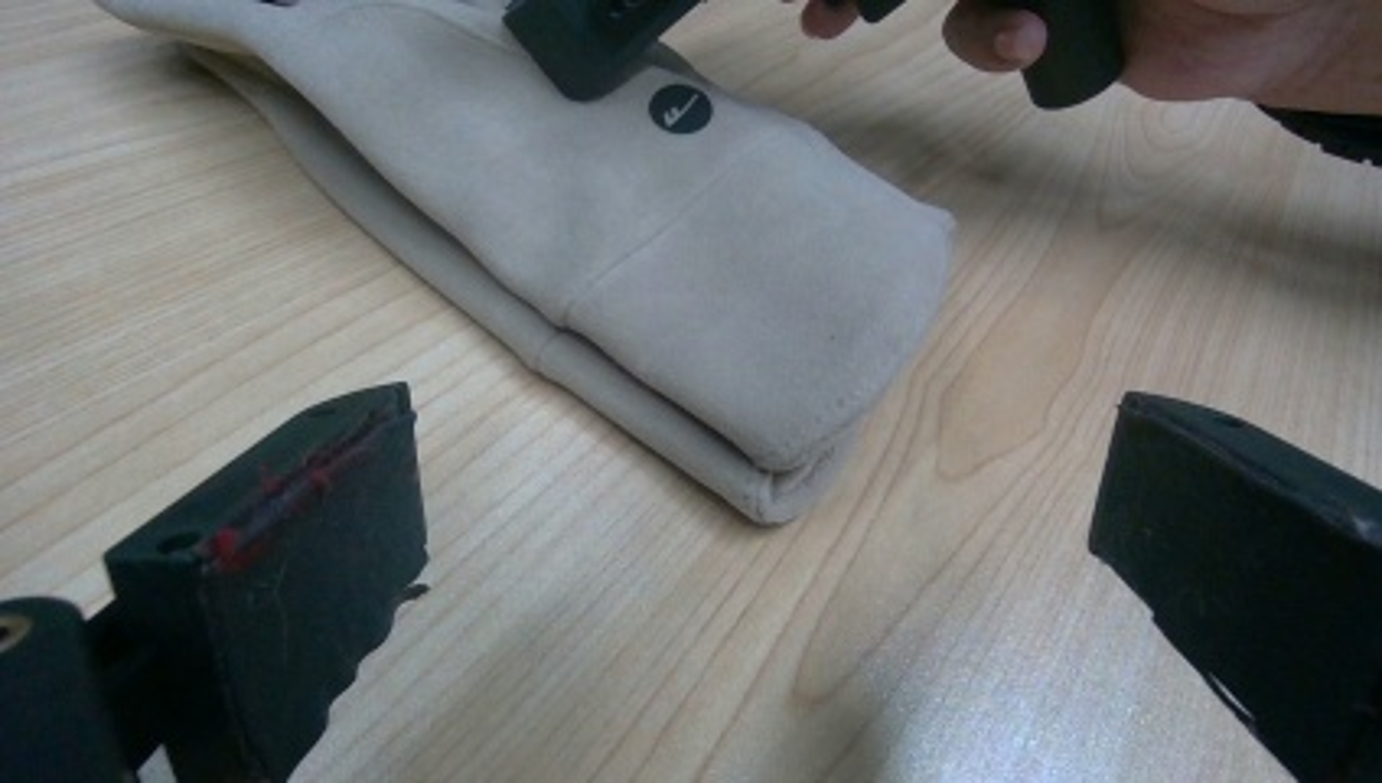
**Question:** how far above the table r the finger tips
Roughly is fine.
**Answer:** The tips are 3 centimetres up.

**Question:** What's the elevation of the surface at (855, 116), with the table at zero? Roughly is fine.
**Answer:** Its height is 0 centimetres.

